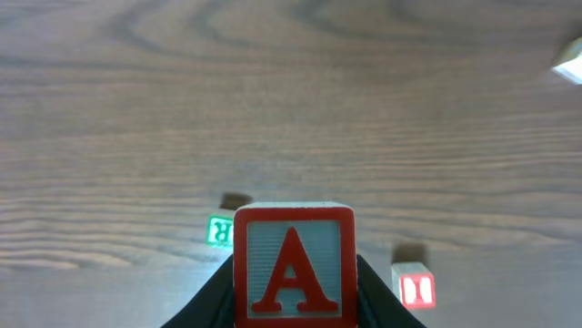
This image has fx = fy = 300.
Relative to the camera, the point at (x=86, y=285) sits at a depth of 0.319 m.
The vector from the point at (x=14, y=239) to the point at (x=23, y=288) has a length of 0.055 m.
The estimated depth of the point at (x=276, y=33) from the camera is 0.300 m.
